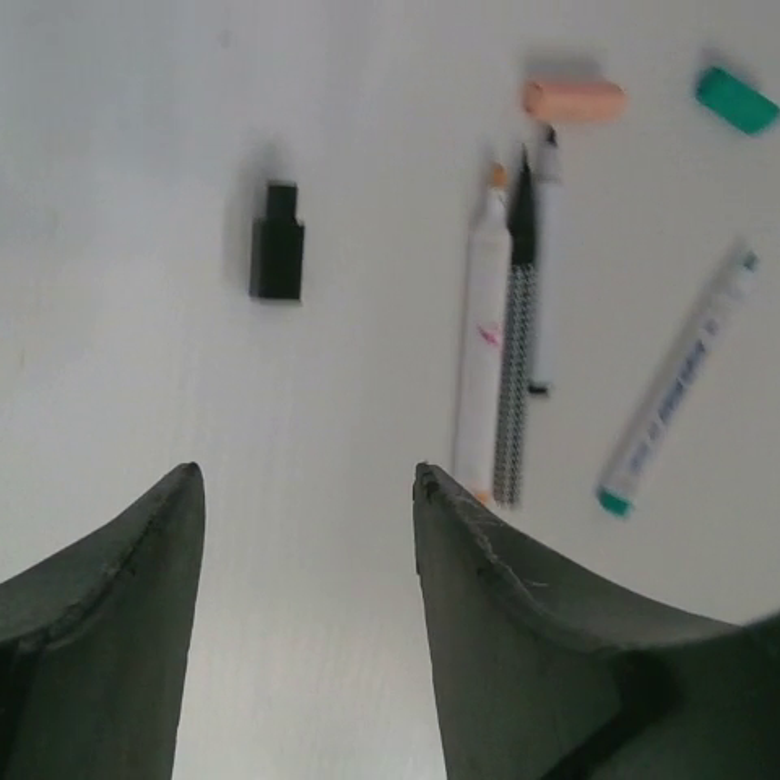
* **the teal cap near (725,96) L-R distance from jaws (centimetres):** right 14
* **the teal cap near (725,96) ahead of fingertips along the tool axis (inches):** 6
